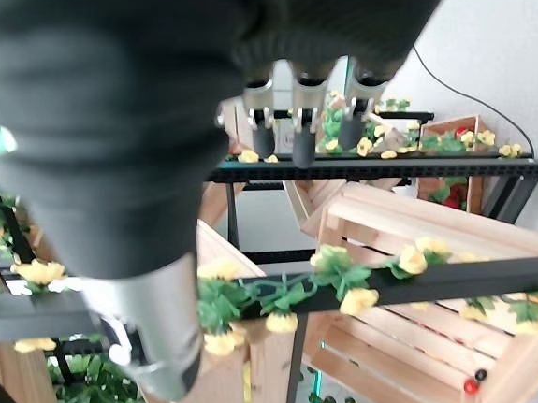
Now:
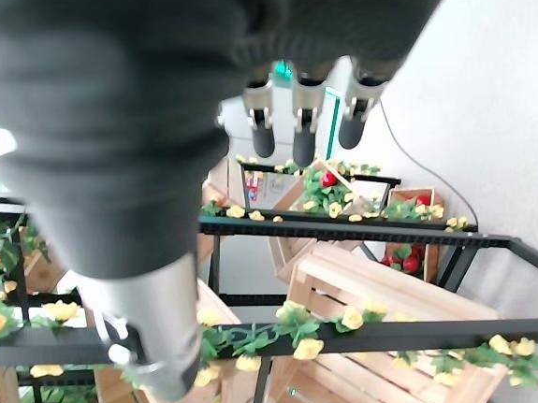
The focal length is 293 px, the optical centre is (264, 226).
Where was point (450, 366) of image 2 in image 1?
[536, 312]
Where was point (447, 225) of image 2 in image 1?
[499, 155]
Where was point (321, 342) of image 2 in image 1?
[375, 292]
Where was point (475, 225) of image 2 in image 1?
[530, 153]
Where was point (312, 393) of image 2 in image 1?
[349, 347]
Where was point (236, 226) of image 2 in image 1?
[250, 171]
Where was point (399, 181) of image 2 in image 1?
[431, 116]
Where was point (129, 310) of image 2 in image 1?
on the gripper
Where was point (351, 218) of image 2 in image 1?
[383, 155]
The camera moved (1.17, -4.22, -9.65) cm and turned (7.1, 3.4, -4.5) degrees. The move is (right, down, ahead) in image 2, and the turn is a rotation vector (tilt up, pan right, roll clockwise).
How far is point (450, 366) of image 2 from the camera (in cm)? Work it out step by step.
Match in image 1: (536, 312)
Lens distortion: small
With the camera's turn undone = (536, 312) rotated by (-7.1, -3.4, 4.5) degrees = (509, 368)
Disparity in x = 509 - 450 = 59 px
Pixels from centre = 509 - 264 = 245 px
Depth = (focal length × move right - pixels from centre × move ahead) / disparity = (293 × 1.17 - 245 × (-9.65)) / 59 = (342.81 - (-2364.25)) / 59 = 2707.06 / 59 = 45.9 cm
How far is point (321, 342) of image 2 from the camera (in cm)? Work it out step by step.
Match in image 1: (375, 292)
Lens distortion: small
With the camera's turn undone = (375, 292) rotated by (-7.1, -3.4, 4.5) degrees = (352, 338)
Disparity in x = 352 - 321 = 31 px
Pixels from centre = 352 - 264 = 88 px
Depth = (focal length × move right - pixels from centre × move ahead) / disparity = (293 × 1.17 - 88 × (-9.65)) / 31 = (342.81 - (-849.2)) / 31 = 1192.01 / 31 = 38.5 cm
